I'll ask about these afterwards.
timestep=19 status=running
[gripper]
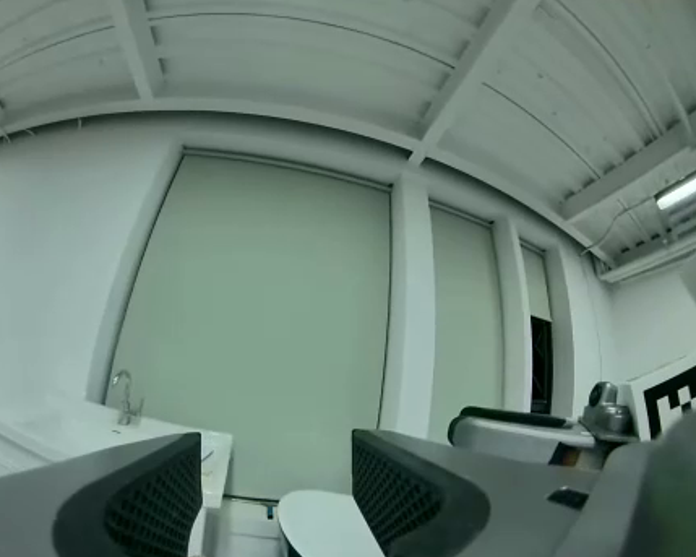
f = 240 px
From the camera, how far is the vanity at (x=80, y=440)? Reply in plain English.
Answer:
Around 47.8 centimeters.
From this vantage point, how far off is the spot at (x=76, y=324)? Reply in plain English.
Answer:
Roughly 72.5 centimeters.
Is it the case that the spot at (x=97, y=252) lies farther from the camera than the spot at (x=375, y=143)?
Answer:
Nope.
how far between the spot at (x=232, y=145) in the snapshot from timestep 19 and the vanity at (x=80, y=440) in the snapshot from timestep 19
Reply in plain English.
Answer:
approx 188.6 centimeters
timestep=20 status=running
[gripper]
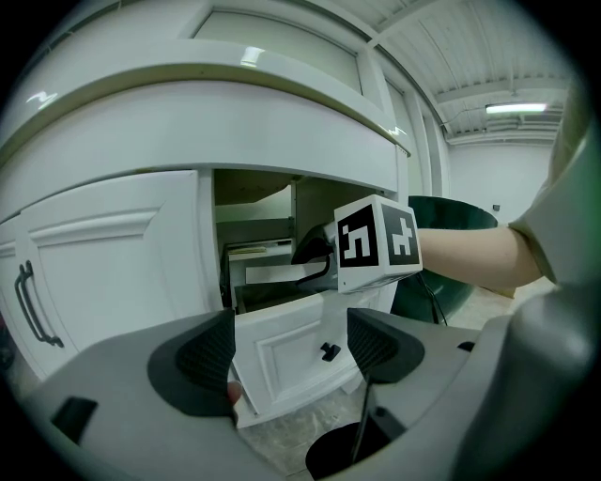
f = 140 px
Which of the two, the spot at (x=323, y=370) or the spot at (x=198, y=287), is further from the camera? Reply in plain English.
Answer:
My answer is the spot at (x=323, y=370).
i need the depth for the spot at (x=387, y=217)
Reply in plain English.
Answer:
The spot at (x=387, y=217) sits about 10.6 centimeters away.
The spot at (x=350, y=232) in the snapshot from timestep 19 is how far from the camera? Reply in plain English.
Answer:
It's roughly 161.3 centimeters from the lens.
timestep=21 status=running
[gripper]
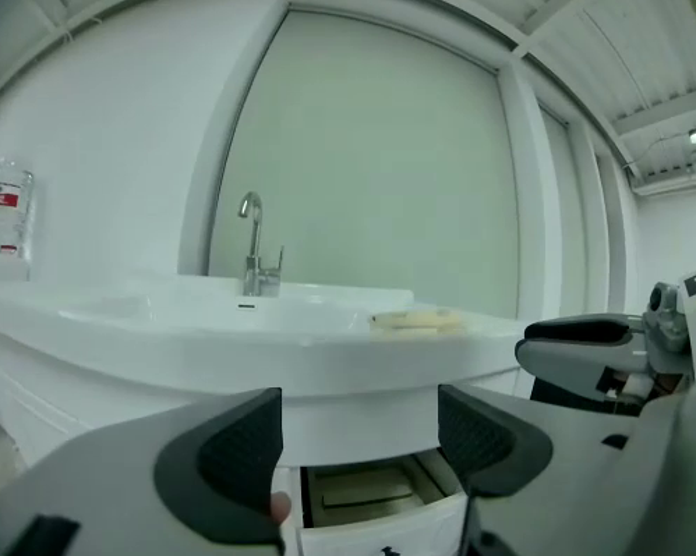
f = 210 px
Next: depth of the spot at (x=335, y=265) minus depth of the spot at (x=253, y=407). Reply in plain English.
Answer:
73.1 centimeters more distance.
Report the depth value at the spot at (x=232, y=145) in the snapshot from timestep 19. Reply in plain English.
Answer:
Around 146.1 centimeters.
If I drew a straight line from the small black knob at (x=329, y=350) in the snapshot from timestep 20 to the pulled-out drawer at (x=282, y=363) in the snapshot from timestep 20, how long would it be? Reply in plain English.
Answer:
Roughly 7.2 centimeters in a straight line.
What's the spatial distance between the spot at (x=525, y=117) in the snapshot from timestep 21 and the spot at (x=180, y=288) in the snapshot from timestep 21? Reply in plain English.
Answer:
Around 191.4 centimeters, point to point.
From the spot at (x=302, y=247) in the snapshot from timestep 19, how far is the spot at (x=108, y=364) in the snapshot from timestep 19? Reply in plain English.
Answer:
It's about 128.4 centimeters.
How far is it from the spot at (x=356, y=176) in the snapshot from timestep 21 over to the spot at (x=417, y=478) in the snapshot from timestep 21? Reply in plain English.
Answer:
I'd say 100.8 centimeters.
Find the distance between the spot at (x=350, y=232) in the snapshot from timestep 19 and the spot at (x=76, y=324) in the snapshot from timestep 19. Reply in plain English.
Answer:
~166.2 centimeters
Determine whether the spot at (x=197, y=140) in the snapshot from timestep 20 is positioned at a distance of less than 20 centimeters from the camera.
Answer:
Yep.
